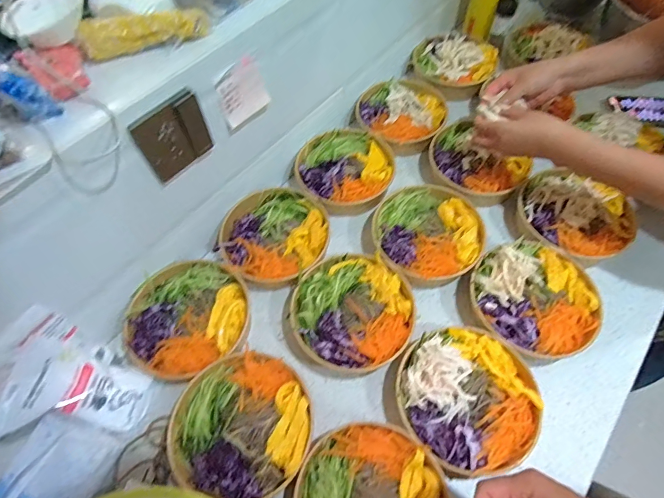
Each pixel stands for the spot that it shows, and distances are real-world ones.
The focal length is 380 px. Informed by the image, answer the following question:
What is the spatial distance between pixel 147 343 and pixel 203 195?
22.4 cm

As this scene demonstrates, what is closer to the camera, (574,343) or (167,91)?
(167,91)

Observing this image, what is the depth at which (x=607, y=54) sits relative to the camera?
1.880 ft

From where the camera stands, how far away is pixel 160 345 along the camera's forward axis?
1.734 feet

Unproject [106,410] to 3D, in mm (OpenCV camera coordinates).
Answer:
(-277, 198, 474)

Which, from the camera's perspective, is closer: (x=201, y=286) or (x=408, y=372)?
(x=408, y=372)

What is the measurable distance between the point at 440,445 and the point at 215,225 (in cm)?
45.1

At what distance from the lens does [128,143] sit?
42.0cm

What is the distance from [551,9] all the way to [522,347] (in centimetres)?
85.4

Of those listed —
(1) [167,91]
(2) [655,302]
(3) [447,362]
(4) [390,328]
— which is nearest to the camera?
(1) [167,91]

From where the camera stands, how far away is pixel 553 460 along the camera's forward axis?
481 mm

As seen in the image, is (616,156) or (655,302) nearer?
(616,156)

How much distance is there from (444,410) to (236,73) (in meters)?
0.498

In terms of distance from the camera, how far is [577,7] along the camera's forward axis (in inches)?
37.25

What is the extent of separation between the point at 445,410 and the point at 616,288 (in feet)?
1.186

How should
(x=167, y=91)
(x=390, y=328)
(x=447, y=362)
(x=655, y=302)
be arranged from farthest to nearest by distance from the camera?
(x=655, y=302)
(x=390, y=328)
(x=447, y=362)
(x=167, y=91)

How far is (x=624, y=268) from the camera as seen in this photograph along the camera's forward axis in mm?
613

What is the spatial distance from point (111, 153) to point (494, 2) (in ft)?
2.686

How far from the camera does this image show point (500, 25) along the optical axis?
84.1cm

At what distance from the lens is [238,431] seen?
0.464 m

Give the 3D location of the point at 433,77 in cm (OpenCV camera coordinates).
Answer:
(21.1, -35.6, 80.1)

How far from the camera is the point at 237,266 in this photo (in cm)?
58.2

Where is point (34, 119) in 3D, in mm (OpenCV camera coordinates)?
(-298, -130, 386)
